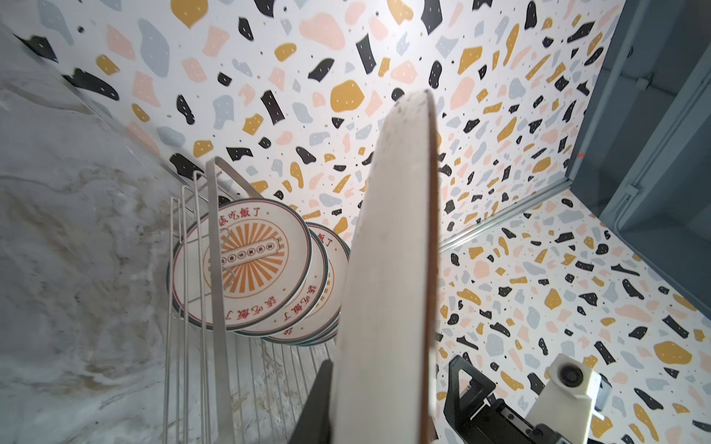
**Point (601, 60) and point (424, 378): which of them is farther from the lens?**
point (601, 60)

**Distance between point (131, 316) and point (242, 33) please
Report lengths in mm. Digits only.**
378

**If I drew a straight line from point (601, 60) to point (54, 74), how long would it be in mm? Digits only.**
1055

